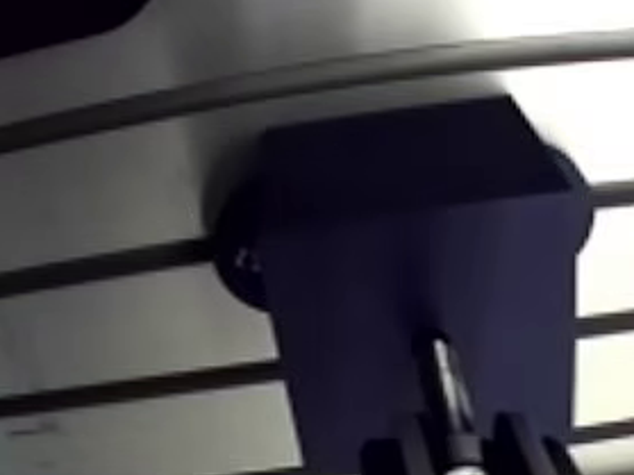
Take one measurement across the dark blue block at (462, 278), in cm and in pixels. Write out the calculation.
Physical size: about 7.3 cm
Opposite edges: (270, 306), (573, 262)
Size in pixels = sqrt((573 - 270)^2 + (306 - 262)^2) = 306 px
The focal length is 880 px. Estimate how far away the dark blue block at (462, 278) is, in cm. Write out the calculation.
Distance = focal length * physical size / size in pixels = 880 * 7.3 / 306 = 21.0 cm
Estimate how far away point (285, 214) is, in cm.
20.2
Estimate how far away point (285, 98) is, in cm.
24.9
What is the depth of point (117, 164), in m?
0.259
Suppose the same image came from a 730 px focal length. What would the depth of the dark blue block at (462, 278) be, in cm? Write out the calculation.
Distance = focal length * physical size / size in pixels = 730 * 7.3 / 306 = 17.4 cm
